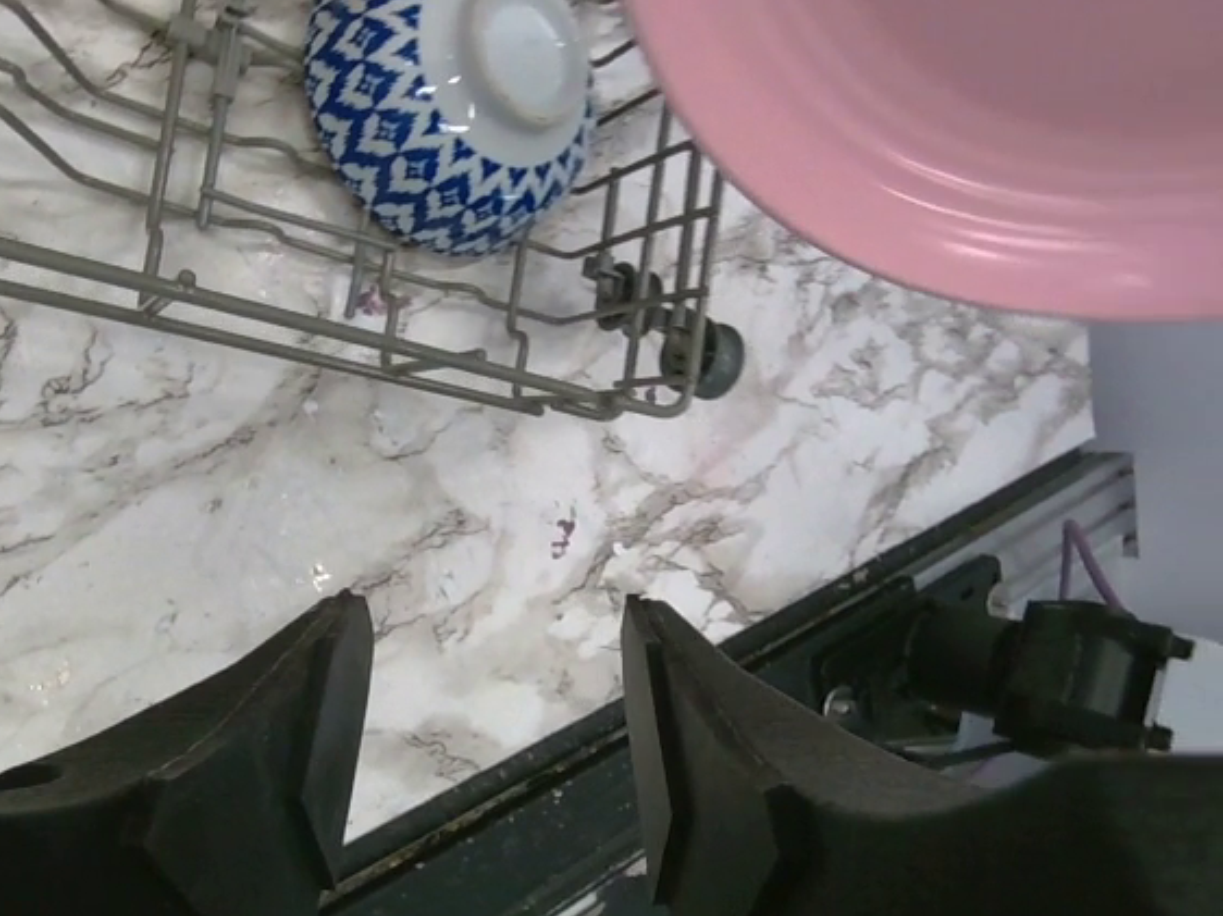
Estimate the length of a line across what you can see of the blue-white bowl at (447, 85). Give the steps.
Actual span: about 10.0 cm
Edge pixels: (314, 117), (593, 117)
Span in pixels = 593 - 314 = 279 px
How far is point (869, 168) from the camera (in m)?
0.179
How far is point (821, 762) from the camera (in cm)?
7.7
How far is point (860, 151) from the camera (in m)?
0.177
